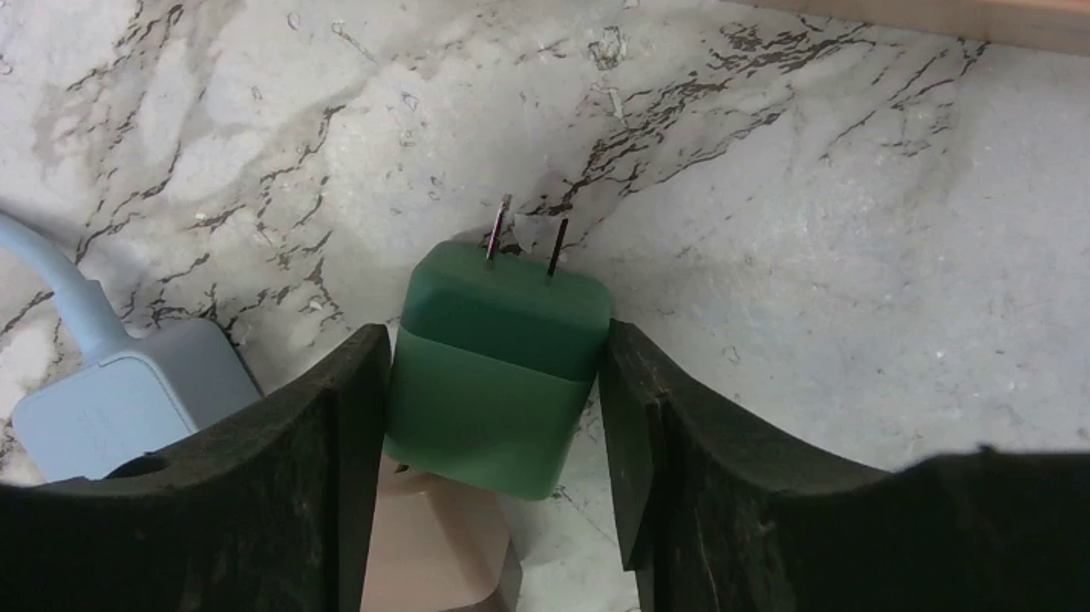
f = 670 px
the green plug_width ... 4.0 centimeters
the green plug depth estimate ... 12.9 centimeters
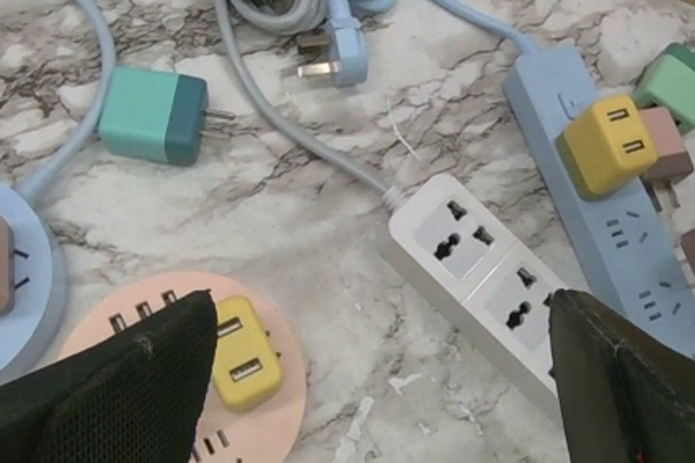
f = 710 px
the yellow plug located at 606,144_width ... 4.5 centimeters
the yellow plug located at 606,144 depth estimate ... 35.1 centimeters
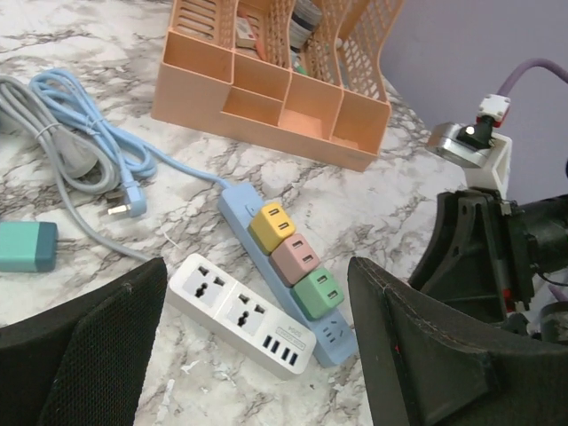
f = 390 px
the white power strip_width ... 5.4 centimeters
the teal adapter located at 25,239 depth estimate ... 33.6 centimeters
